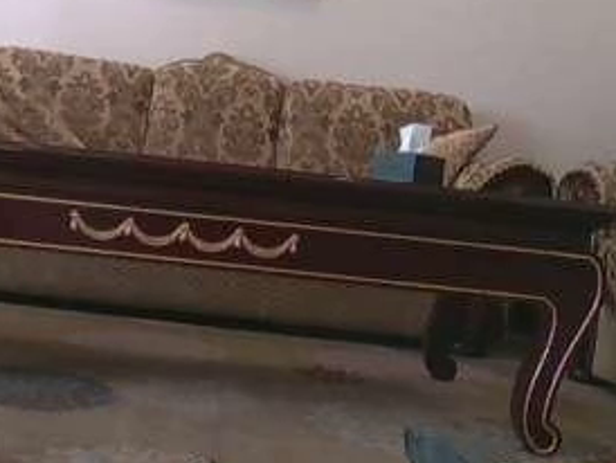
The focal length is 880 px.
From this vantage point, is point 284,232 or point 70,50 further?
point 70,50

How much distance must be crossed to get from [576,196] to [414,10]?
1416mm

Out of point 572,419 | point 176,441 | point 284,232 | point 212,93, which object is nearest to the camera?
point 176,441

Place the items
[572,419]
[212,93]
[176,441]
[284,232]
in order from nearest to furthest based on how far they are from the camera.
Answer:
[176,441]
[284,232]
[572,419]
[212,93]

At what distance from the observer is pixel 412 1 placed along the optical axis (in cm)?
391.9

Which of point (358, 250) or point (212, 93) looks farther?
point (212, 93)

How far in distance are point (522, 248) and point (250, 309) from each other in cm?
129.8

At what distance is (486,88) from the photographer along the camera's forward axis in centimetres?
397.1

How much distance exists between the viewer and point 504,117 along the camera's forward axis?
13.002 feet

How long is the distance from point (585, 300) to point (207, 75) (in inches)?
83.15

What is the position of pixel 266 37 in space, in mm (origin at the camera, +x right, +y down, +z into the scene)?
(-190, -843, 3847)

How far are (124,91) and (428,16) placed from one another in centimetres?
136.1

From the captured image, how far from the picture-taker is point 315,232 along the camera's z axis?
1766 millimetres

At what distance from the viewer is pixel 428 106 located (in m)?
3.645

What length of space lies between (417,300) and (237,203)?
1317 mm

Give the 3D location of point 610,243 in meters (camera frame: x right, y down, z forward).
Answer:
(0.816, 0.035, 2.596)

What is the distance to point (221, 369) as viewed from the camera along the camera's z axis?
2267 millimetres

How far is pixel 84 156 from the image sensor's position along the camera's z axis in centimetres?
161.7

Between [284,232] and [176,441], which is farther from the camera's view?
[284,232]

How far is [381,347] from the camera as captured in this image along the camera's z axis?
9.758 ft

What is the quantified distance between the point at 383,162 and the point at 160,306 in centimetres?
116.7

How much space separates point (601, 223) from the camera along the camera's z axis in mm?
1805

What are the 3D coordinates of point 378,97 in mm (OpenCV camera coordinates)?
(267, -534, 3618)
